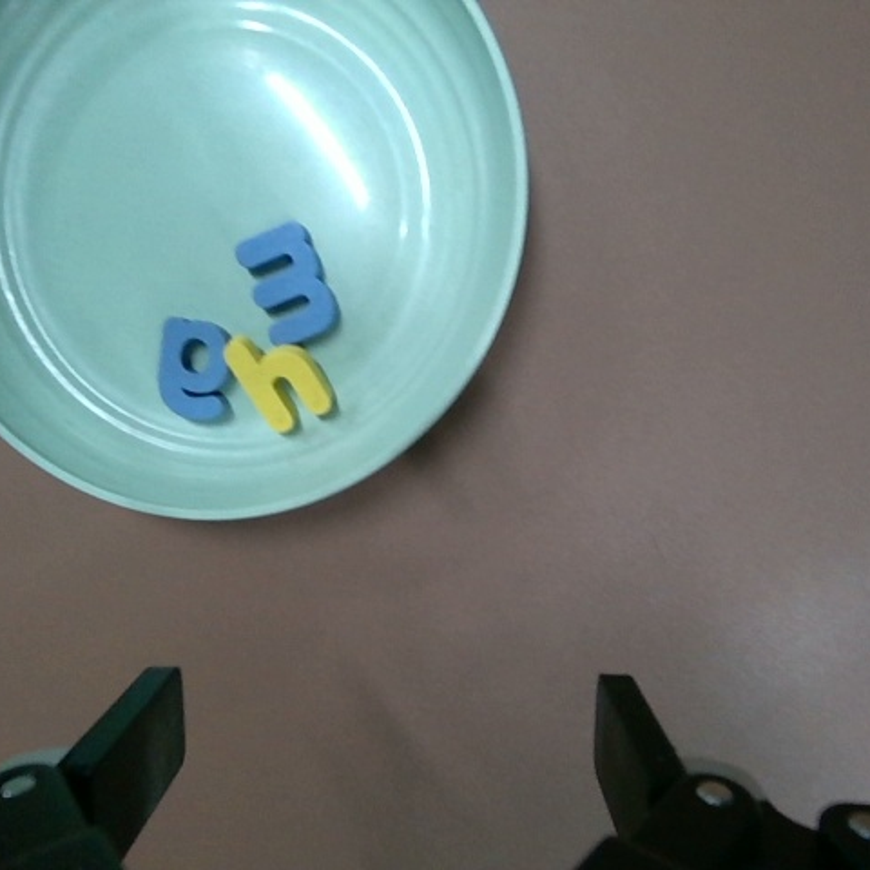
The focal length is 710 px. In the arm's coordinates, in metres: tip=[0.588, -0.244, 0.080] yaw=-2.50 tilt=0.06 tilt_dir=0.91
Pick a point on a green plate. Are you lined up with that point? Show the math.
Green plate: pixel (89, 149)
Spot straight below the gripper: (419, 593)
Offset right in the image ~ -0.107 m
Offset up in the image ~ 0.155 m
Image right, in the arm's axes = (cos(yaw), sin(yaw)) = (cos(-2.50), sin(-2.50)) = (-0.801, -0.598)
Image up, in the arm's axes = (-sin(yaw), cos(yaw)) = (0.598, -0.801)
Move = offset right * image right + offset up * image up = -0.107 * (-0.801, -0.598) + 0.155 * (0.598, -0.801) = (0.178, -0.060) m
Target = tip + move = (0.588, -0.244) + (0.178, -0.060) = (0.766, -0.304) m
Length of the move = sqrt(0.178**2 + (-0.060)**2) = 0.188 m
Lined up (within 0.02 m)? 0.188 >= 0.02, so no
